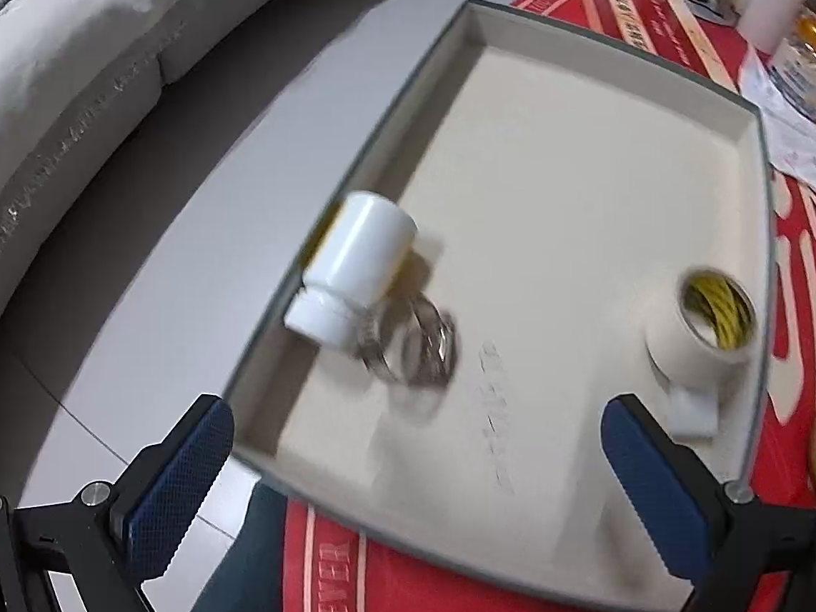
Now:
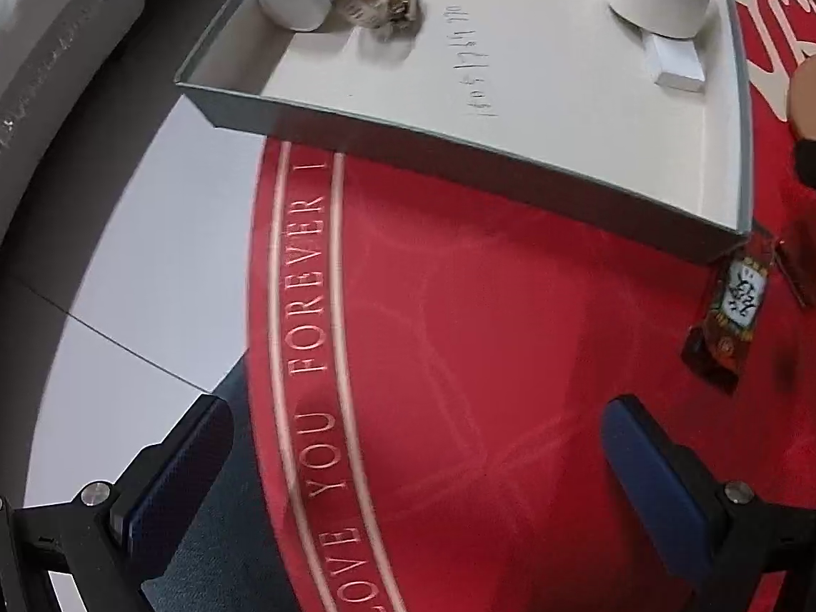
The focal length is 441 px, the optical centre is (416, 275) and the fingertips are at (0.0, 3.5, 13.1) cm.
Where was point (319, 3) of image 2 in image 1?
[349, 350]
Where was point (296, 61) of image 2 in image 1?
[318, 395]
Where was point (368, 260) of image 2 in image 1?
[389, 604]
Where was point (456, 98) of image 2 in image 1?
[482, 475]
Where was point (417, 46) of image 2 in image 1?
[448, 400]
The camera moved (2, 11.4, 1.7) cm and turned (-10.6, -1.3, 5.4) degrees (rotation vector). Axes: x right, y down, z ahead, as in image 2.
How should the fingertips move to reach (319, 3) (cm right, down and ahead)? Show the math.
In image 1: (349, 350)
Lens distortion: too large to triangulate
Depth by eye: about 15.6 cm
Right of the camera: about -4.1 cm
Down from the camera: about -11.4 cm
From the fingertips = (right, down, depth) - fingertips = (-4.1, -11.4, 15.6) - (0.0, 3.5, 13.1) = (-4.1, -14.9, 2.5) cm
Between the fingers? no
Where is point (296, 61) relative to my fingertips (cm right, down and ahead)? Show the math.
In image 1: (318, 395)
Lens distortion: too large to triangulate
Depth by eye: about 17.2 cm
Right of the camera: about -5.3 cm
Down from the camera: about -9.4 cm
From the fingertips = (right, down, depth) - fingertips = (-5.3, -9.4, 17.2) - (0.0, 3.5, 13.1) = (-5.3, -12.9, 4.1) cm
Between the fingers? no
